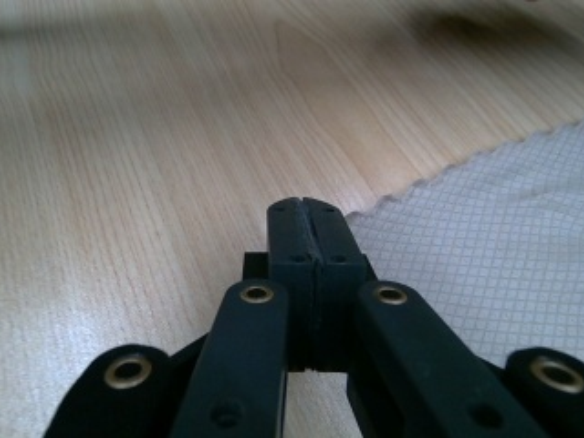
### Camera-to-cloth at pixel [541, 265] range (centimetres)? Roughly is fine. Leave out the unit.
13

### Please compute the straight-line distance between the point at [64, 99] and the point at [365, 62]. (in centimetres) Roughly is fine. Leave out the unit.
12

### For this photo, is the point at [41, 407] or the point at [365, 62] closer to the camera?
point at [41, 407]

### distance the point at [119, 64] and the cloth at pixel [541, 265]
(in centimetres) Roughly is fine. Leave out the unit.
16

### From this vantage point, how far off is the point at [424, 93] (centimetres)? Roughly is fine. Leave out the unit.
16

### I want to know how far the point at [563, 318] is from the camera. (in centimetres) Roughly is fine. Leave out the unit.
11

### How far from the camera would you say the point at [64, 99] is (centimetres)? Roughly is fine. Leave out the unit.
14

### The point at [6, 84] — depth (centimetres)? Roughly is fine. Leave out the unit.
14

